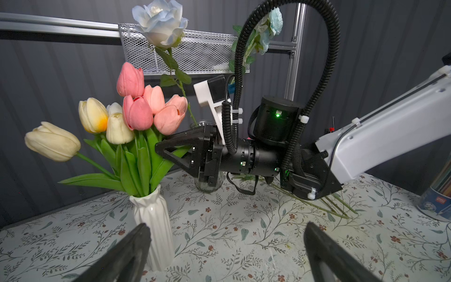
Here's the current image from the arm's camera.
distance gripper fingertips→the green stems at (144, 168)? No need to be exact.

19cm

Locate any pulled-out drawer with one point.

I can't find the pulled-out drawer in this picture.

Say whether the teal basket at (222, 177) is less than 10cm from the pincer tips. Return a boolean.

I'd need a view that shows the teal basket, and this one doesn't.

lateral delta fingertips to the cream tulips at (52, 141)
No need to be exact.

left by 19cm

